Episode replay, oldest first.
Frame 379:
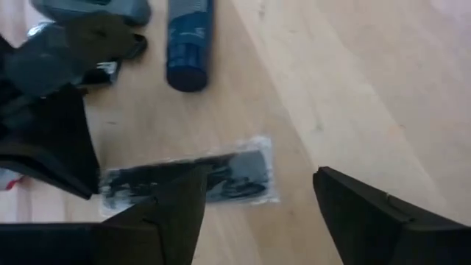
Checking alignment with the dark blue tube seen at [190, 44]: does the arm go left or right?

Left.

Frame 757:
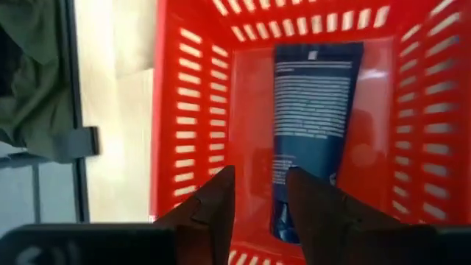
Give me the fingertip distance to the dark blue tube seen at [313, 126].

Around 4.6 cm.

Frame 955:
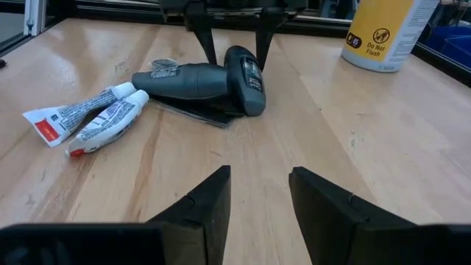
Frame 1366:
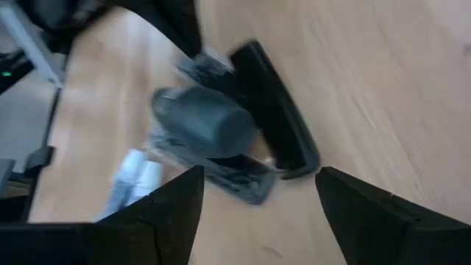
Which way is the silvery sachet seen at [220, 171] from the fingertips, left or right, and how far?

2.2 cm to the left.

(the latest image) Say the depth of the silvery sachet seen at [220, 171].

Around 17.3 cm.

